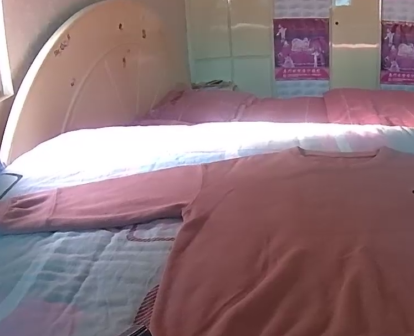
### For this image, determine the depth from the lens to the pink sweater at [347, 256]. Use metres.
0.465 metres

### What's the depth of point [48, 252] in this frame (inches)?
21.8 inches

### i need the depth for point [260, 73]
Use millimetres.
2906 millimetres

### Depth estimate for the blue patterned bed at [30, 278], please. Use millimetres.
502 millimetres

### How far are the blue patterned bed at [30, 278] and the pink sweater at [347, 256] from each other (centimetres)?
41.2 centimetres

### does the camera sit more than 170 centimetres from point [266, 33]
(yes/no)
Yes

